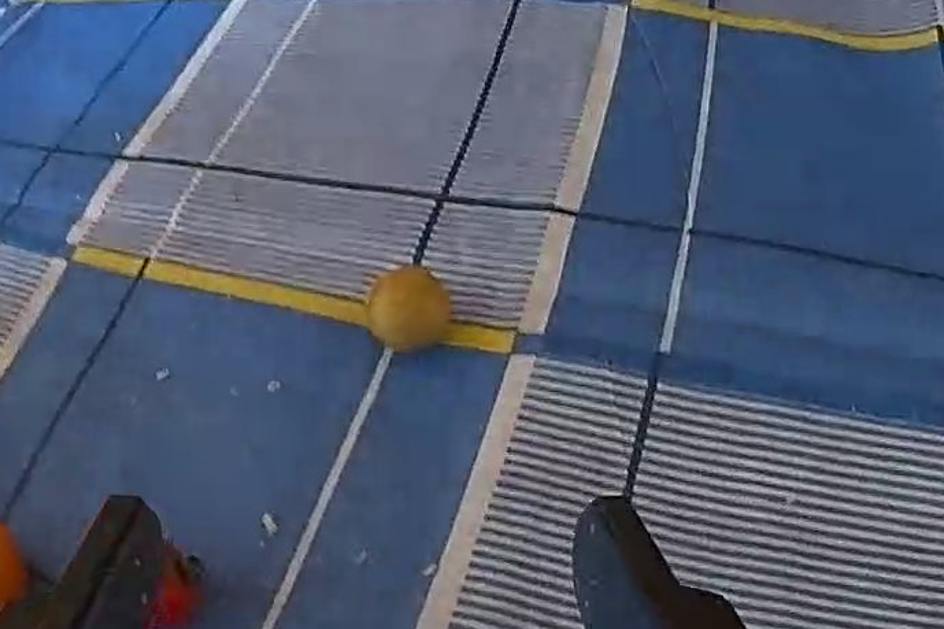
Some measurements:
Input: For my lab report, what is the width of the small yellow fruit at column 408, row 304?
[A] 1.2 cm
[B] 2.5 cm
Output: B
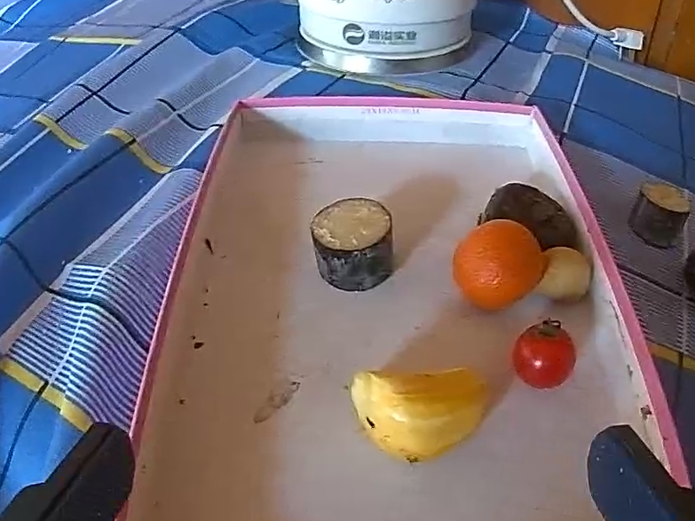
Input: For my lab report, what is the width of the dark cylinder at column 353, row 245?
[A] 3.4 cm
[B] 6.1 cm
Output: A
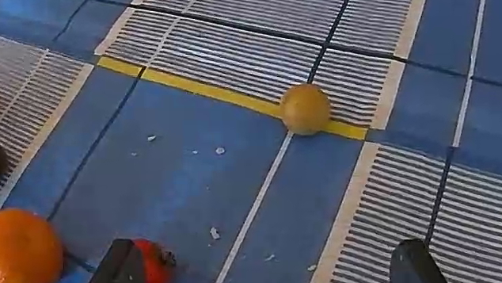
Input: For my lab report, what is the width of the yellowish round fruit at column 306, row 108 in cm?
Output: 2.5 cm.
